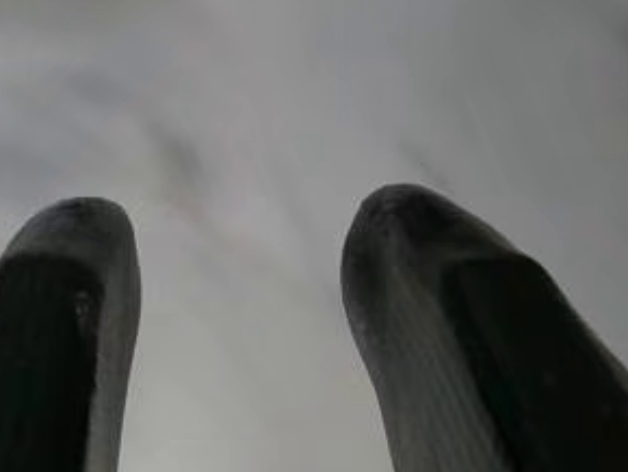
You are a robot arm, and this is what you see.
Input: Estimate the camera's range to the spot at 553,141. Answer in a sentence.
Output: Its depth is about 33.9 in.
Input: Estimate how far from the lens the spot at 574,200 is. Tell me briefly.
Output: Approximately 33.6 in.
Input: Is the spot at 533,111 more than 47 in from where the picture was taken?
Output: no
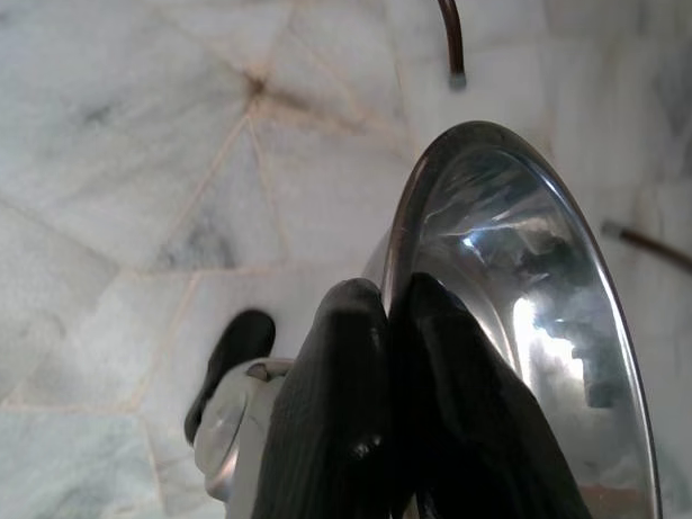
Input: Estimate the camera's range to the spot at 508,84. Answer in a sentence.
Output: Its depth is about 31.2 in.
Input: Estimate how far from the lens the spot at 326,260 is. Tell me briefly.
Output: Approximately 26.4 in.
Input: Is the spot at 89,369 more than 11 in from where the picture was taken?
Output: yes
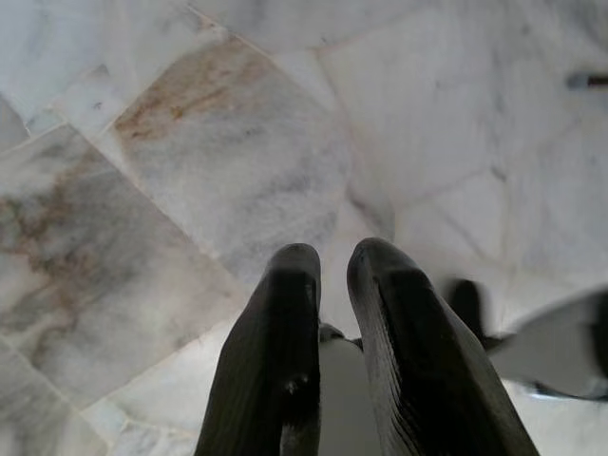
Input: Estimate the camera's range to the spot at 282,36. Answer in a sentence.
Output: Its depth is about 26.9 in.
Input: Estimate how far from the lens the spot at 90,172 is. Tell me briefly.
Output: Approximately 25.3 in.
Input: Is the spot at 191,146 more than 39 in from where the picture was taken?
Output: no
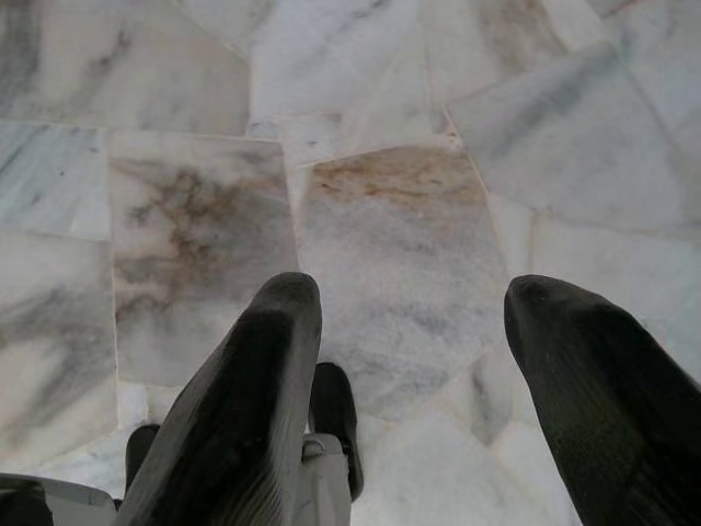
Input: Estimate the camera's range to the spot at 111,149. Answer in a sentence.
Output: Its depth is about 31.0 in.
Input: Estimate how far from the lens the spot at 415,472 is. Tell me briefly.
Output: Approximately 25.2 in.
Input: Is the spot at 424,63 more than 50 in from where the picture was taken?
Output: no
